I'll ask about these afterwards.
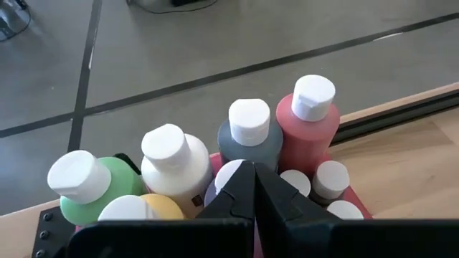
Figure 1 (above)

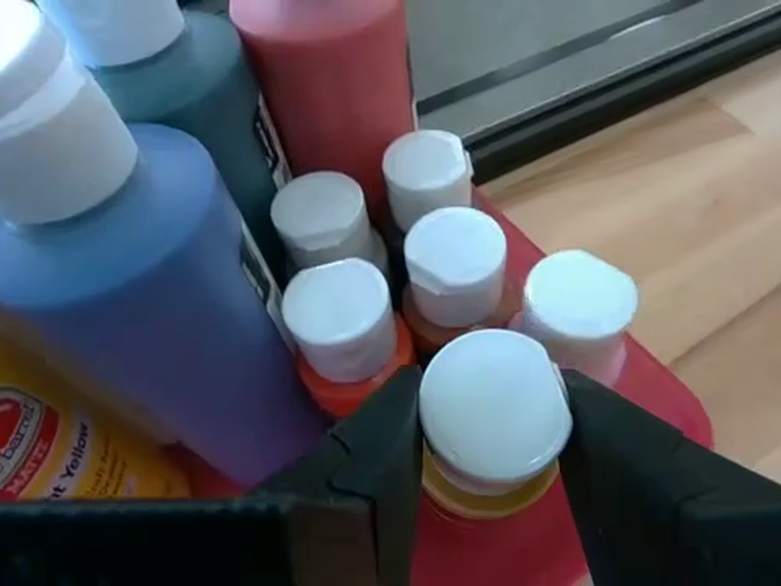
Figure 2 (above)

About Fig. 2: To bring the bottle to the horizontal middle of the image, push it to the right.
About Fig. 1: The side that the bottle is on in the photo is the right.
